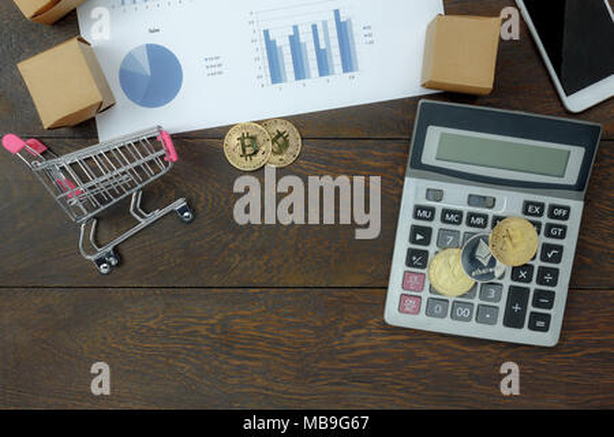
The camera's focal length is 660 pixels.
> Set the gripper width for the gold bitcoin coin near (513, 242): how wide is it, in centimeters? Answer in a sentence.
The physical width of the gold bitcoin coin near (513, 242) comes out to 3.6 centimeters.
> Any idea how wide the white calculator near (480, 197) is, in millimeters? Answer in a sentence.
Edge to edge, the white calculator near (480, 197) spans 150 millimeters.
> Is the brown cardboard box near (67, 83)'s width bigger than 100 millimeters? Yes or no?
no
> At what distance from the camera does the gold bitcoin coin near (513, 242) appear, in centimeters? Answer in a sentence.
Seen from the camera, the gold bitcoin coin near (513, 242) lies at a depth of 49.9 centimeters.
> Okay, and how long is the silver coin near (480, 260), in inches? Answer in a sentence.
The longest side of the silver coin near (480, 260) is approximately 1.5 inches.
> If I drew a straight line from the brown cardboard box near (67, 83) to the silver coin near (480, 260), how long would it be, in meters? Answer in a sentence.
The brown cardboard box near (67, 83) and the silver coin near (480, 260) are 0.374 meters apart.
